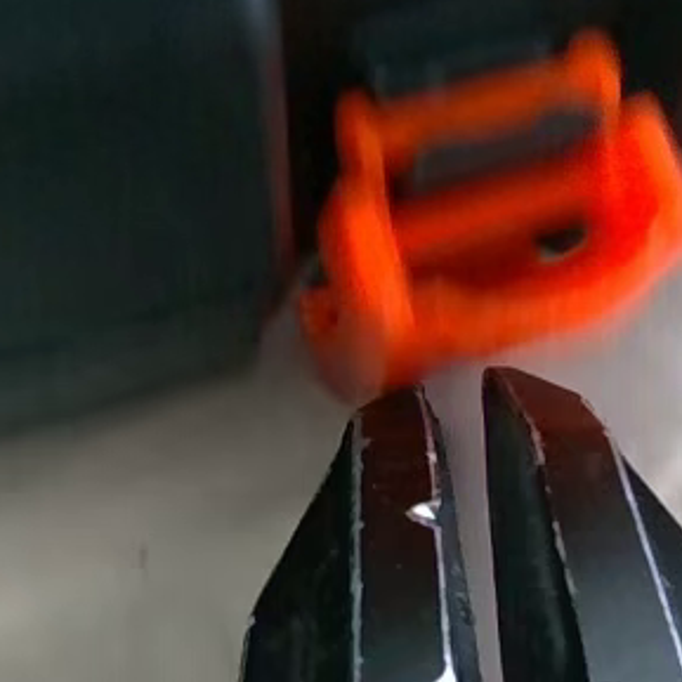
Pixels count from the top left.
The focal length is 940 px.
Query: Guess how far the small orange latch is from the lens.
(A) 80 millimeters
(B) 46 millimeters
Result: A
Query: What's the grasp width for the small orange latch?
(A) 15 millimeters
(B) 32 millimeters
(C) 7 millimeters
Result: B
